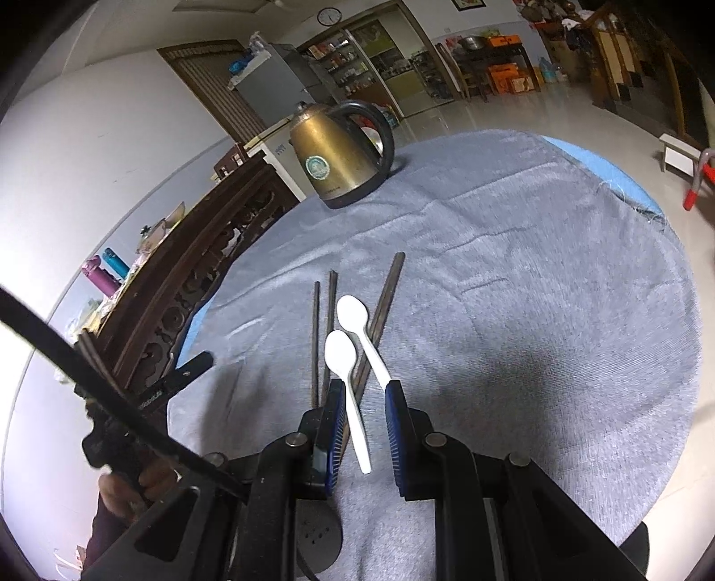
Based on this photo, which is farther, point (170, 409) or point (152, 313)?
point (152, 313)

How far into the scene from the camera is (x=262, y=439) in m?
0.257

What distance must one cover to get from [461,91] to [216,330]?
14.774 ft

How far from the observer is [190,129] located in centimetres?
155.1

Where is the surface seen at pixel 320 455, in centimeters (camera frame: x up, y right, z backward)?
(-4.4, -1.3, -7.7)

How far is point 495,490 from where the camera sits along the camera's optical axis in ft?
0.209

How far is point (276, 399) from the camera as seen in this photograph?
0.938 feet

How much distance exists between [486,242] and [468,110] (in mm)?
3436

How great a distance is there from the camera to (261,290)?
18.59 inches

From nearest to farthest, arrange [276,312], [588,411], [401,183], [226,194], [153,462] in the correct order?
[588,411] → [153,462] → [276,312] → [401,183] → [226,194]

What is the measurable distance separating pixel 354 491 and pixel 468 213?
0.324 m

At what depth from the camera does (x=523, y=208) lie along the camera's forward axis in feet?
0.869

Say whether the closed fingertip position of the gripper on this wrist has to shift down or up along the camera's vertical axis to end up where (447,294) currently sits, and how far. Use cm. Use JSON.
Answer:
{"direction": "up", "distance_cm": 5.6}

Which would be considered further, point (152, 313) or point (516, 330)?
point (152, 313)

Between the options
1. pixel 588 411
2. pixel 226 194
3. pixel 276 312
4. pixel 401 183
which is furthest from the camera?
pixel 226 194

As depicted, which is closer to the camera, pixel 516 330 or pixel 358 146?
pixel 516 330

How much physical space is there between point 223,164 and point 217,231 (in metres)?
0.994

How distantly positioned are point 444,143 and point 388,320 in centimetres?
47.2

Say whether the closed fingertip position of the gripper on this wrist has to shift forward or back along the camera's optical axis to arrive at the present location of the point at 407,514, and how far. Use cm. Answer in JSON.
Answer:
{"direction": "forward", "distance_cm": 2.1}

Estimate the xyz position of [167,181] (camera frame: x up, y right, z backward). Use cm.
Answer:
(93.9, -136.2, -140.0)

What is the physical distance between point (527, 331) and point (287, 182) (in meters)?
1.773

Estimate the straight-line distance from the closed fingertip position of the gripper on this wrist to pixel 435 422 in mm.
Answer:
88

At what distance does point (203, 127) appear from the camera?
1671mm

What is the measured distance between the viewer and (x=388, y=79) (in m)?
3.233

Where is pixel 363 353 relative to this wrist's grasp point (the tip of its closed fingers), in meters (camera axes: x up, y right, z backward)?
(0.000, 0.000, -0.134)

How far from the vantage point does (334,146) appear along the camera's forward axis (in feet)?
1.433

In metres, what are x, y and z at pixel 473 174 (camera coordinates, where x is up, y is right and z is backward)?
(0.217, 0.173, -0.361)
